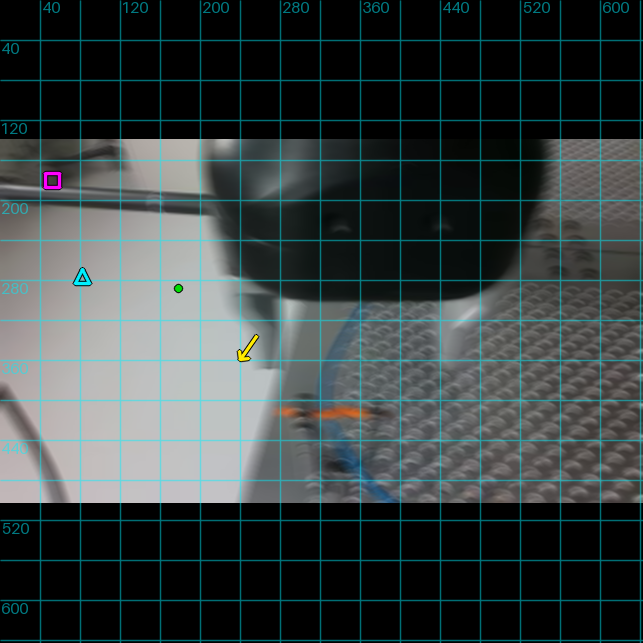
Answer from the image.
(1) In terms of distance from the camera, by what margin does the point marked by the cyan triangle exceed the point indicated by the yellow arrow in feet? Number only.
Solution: 0.9
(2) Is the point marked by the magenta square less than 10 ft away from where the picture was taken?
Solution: yes
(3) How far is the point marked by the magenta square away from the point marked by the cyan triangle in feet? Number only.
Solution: 2.3
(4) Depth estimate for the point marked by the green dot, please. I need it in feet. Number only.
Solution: 5.2
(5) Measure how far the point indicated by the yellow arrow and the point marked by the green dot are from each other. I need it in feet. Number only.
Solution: 1.3
